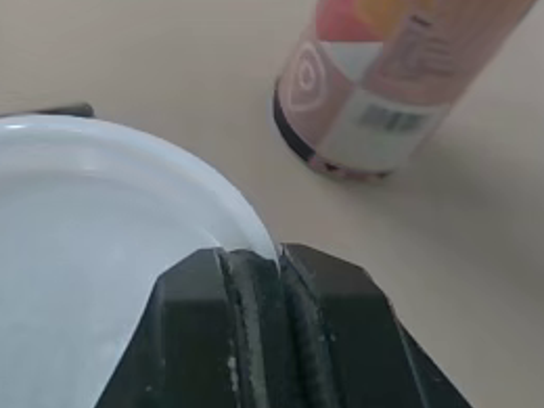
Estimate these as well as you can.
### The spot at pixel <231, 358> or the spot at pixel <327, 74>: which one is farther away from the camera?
spot at pixel <327, 74>

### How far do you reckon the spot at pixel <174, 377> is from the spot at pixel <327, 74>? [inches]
10.2

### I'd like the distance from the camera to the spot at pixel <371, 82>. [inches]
12.0

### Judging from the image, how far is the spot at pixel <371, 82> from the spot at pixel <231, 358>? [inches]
9.7

